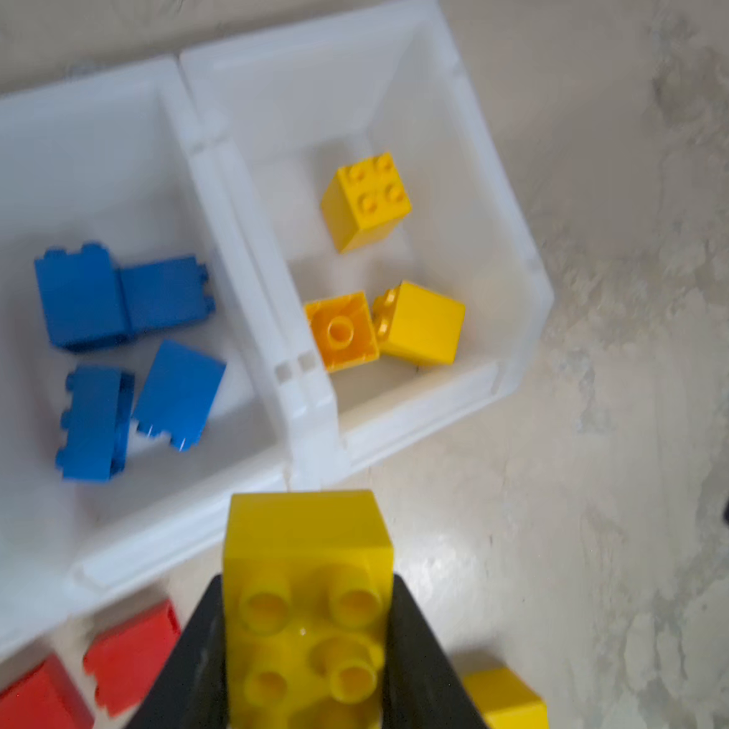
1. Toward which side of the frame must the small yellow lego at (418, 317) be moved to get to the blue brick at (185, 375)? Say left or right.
left
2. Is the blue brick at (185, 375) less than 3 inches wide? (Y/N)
Y
